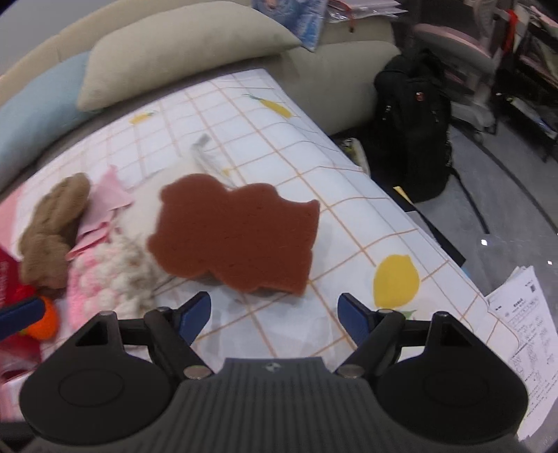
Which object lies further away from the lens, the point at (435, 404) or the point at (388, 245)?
The point at (388, 245)
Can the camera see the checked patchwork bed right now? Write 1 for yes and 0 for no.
0
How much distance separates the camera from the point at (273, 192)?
0.182 m
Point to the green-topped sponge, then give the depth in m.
Can't see any green-topped sponge
